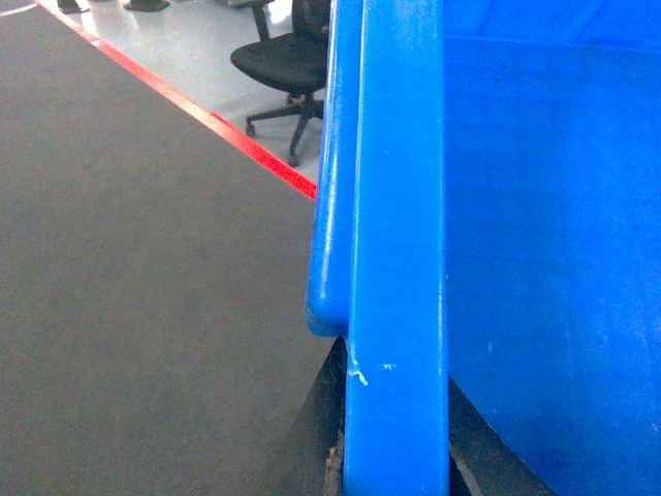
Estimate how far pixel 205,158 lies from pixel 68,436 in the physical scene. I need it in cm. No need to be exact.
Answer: Estimated: 45 cm.
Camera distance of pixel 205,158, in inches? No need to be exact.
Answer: The camera is 27 in from pixel 205,158.
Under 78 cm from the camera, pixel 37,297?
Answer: Yes
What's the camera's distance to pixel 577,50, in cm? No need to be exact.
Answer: Maybe 27 cm.
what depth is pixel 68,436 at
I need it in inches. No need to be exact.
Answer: About 14 in.
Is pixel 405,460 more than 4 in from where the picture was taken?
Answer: No
